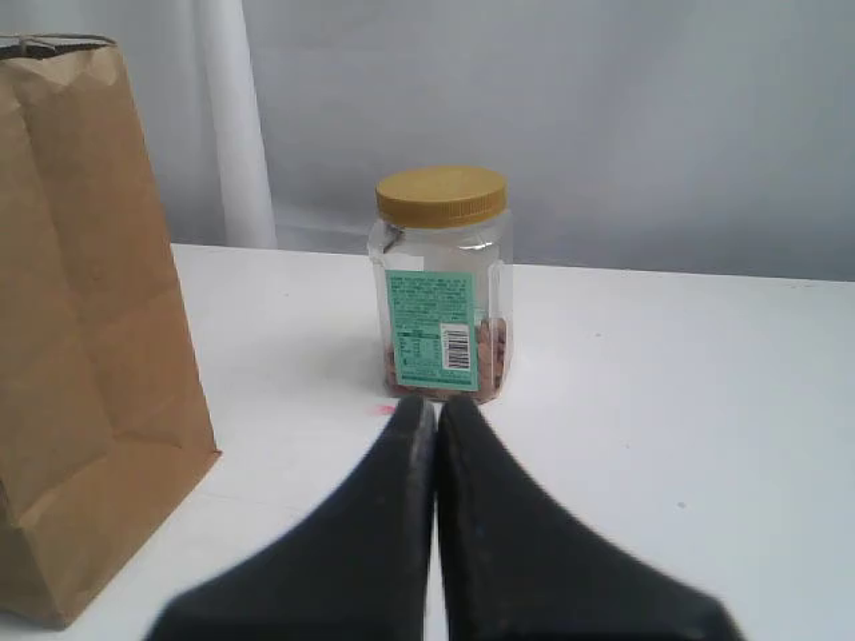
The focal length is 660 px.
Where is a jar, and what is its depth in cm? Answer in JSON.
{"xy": [444, 286], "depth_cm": 44.8}
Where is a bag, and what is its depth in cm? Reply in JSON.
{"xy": [79, 349], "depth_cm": 33.5}
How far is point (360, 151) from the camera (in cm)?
86.0
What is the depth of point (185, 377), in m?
0.419
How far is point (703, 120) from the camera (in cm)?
71.5
